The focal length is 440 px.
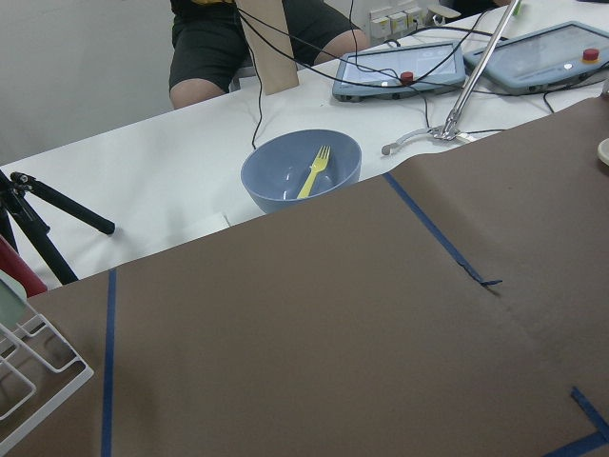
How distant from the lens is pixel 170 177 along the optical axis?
92.8 cm

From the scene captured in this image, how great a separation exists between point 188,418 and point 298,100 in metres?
0.833

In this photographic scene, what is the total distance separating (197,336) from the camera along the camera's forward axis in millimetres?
485

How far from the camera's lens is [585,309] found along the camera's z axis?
0.420m

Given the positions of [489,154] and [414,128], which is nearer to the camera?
[489,154]

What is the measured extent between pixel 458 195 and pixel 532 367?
0.245 metres

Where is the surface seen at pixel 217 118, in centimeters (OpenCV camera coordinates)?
(-21.6, -27.8, 109.3)

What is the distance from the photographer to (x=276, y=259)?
0.547 metres

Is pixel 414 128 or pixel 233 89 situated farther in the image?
pixel 233 89

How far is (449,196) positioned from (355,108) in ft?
1.611

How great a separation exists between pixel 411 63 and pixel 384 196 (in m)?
0.585

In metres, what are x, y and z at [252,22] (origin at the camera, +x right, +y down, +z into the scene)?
(-0.120, -0.480, 1.018)

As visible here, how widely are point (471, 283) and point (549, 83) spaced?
619 millimetres

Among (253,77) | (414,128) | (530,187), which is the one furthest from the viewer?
(253,77)

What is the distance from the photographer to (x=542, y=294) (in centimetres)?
44.1

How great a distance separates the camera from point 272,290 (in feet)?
1.680

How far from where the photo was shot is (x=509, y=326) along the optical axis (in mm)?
423

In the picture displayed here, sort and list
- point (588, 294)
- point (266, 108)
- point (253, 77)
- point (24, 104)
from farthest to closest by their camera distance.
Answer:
point (24, 104)
point (253, 77)
point (266, 108)
point (588, 294)

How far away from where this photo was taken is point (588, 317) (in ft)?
1.357

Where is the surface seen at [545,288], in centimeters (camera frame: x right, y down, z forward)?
(24.3, 5.7, 44.6)

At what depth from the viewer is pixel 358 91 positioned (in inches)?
39.40

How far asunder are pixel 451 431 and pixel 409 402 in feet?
0.134

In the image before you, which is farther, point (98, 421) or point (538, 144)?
point (538, 144)
